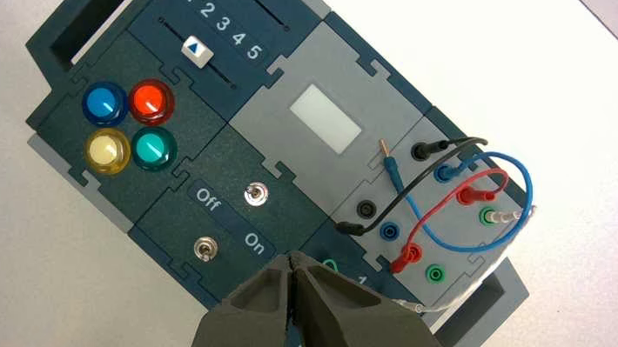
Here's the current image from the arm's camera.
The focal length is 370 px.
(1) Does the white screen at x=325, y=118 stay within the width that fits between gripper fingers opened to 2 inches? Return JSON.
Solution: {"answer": true}
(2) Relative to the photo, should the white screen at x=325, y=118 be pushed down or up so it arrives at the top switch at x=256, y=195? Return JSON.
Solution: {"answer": "down"}
